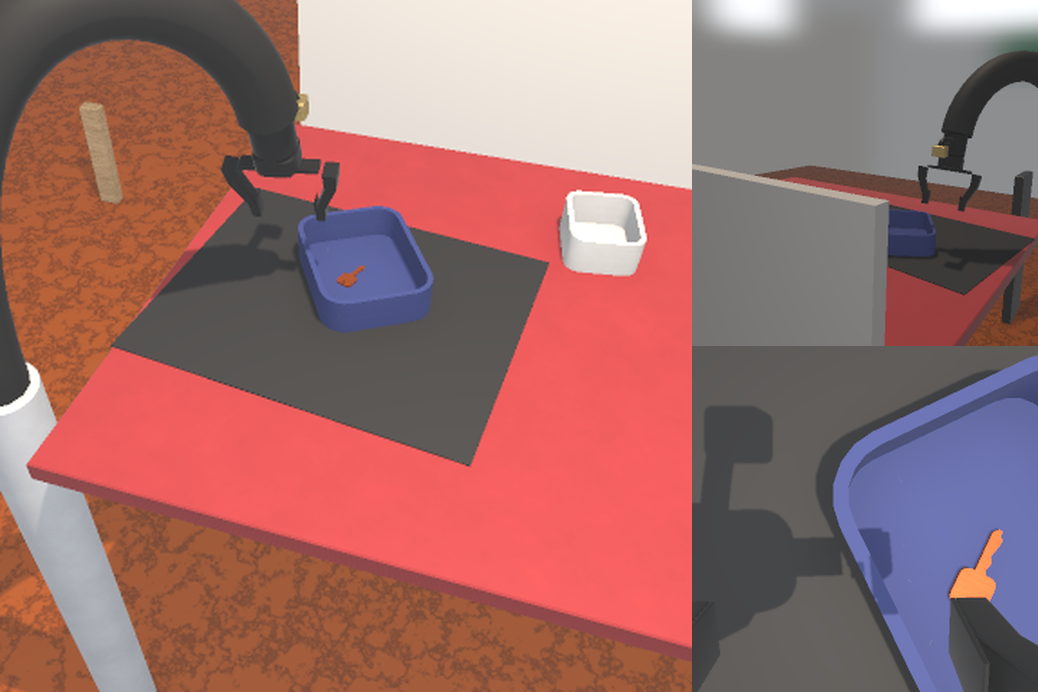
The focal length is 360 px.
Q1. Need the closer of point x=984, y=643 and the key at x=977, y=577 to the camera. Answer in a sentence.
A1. Point x=984, y=643 is in front.

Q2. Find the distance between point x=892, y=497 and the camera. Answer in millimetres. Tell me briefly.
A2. Roughly 208 mm.

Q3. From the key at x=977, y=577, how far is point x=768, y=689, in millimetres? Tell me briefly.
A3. About 134 mm, straight-line.

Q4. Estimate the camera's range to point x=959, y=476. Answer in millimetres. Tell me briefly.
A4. Looks like 211 mm.

